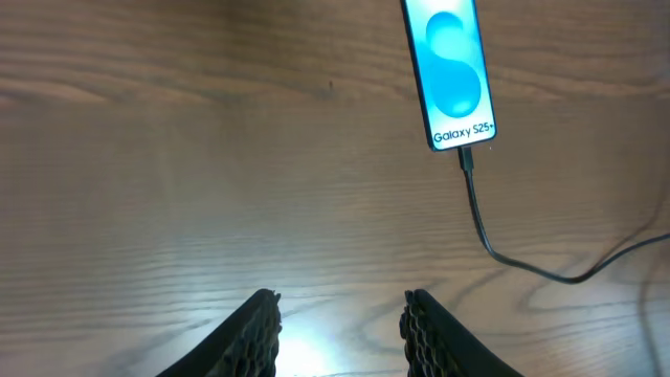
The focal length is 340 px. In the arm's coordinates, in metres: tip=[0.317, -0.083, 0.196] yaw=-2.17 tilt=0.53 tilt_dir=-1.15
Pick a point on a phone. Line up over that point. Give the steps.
Phone: at (441, 20)
Where the gripper would land: (266, 224)
Error right in the image ~ 0.161 m
Error up in the image ~ 0.192 m
Image right, in the arm's axes = (cos(yaw), sin(yaw)) = (cos(-2.17), sin(-2.17)) = (-0.564, -0.826)
Image up, in the arm's axes = (-sin(yaw), cos(yaw)) = (0.826, -0.564)
Move = error right * image right + error up * image up = 0.161 * (-0.564, -0.826) + 0.192 * (0.826, -0.564) = (0.068, -0.241) m
Target = tip + move = (0.317, -0.083) + (0.068, -0.241) = (0.385, -0.324) m
Length of the move = sqrt(0.068**2 + (-0.241)**2) = 0.250 m
Lined up already (within 0.02 m)? 0.250 >= 0.02, so no
